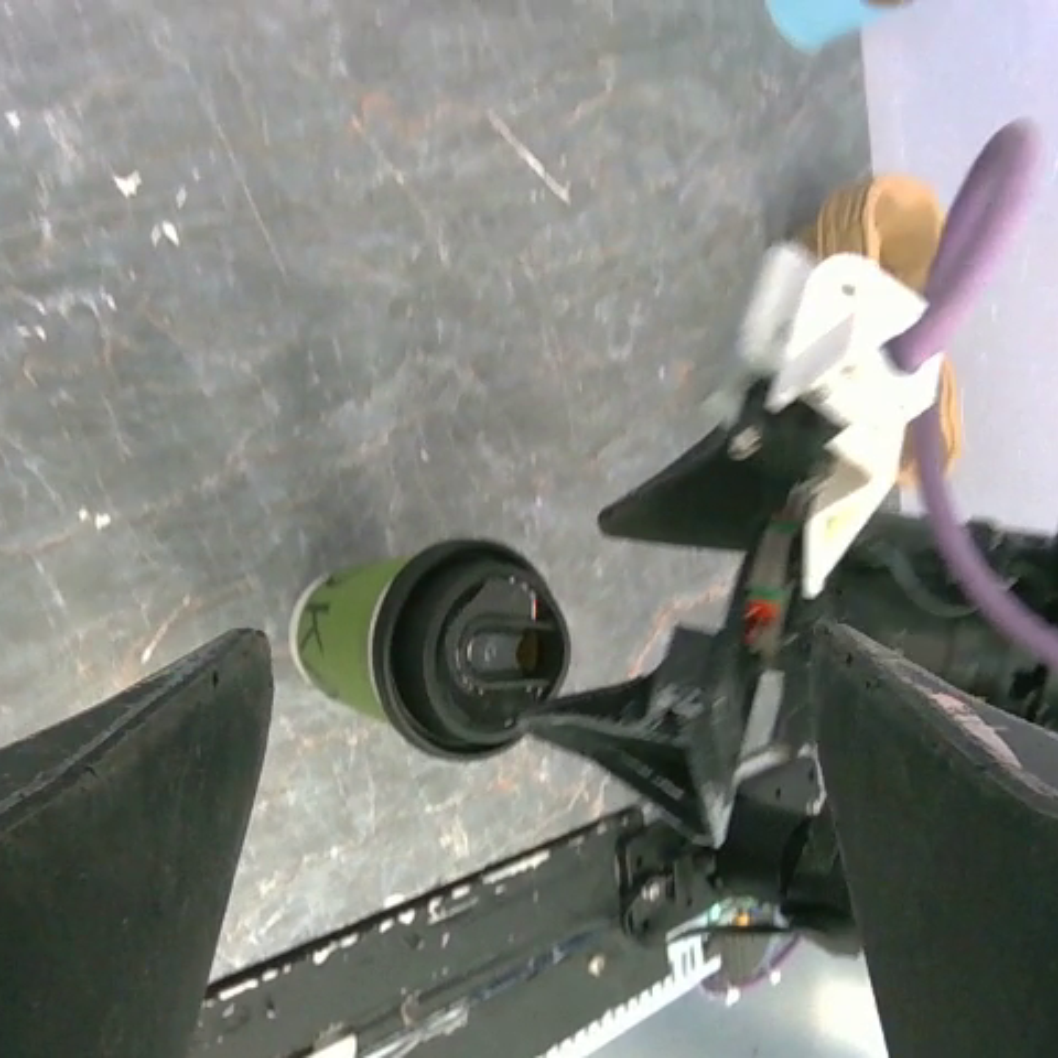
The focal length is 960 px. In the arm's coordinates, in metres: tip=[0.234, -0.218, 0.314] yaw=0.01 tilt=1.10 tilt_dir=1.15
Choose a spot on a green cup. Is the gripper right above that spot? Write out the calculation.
Green cup: pixel (426, 633)
Going straight down, the gripper lands at: (58, 619)
Error right in the image ≈ 0.098 m
Error up in the image ≈ -0.005 m
Image right, in the arm's axes = (cos(yaw), sin(yaw)) = (cos(0.01), sin(0.01)) = (1.000, 0.010)
Image up, in the arm's axes = (-sin(yaw), cos(yaw)) = (-0.010, 1.000)
Move = error right * image right + error up * image up = 0.098 * (1.000, 0.010) + (-0.005) * (-0.010, 1.000) = (0.098, -0.004) m
Target = tip + move = (0.234, -0.218) + (0.098, -0.004) = (0.332, -0.222) m
Length of the move = sqrt(0.098^2 + (-0.004)^2) = 0.098 m
Lined up (within 0.02 m)? 0.098 >= 0.02, so no
